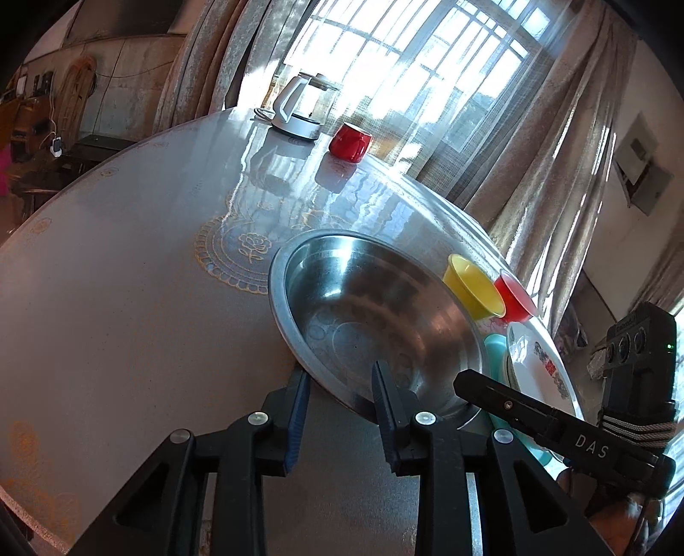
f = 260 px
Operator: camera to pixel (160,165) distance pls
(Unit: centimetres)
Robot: 25.0 cm.
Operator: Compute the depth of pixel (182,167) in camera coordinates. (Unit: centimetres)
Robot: 26.6 cm.
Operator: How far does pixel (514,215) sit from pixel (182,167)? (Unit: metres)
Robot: 1.171 m.
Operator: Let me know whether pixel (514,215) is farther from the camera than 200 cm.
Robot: No.
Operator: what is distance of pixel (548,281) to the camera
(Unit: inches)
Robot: 42.6 in.
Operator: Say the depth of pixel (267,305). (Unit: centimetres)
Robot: 19.7 cm.
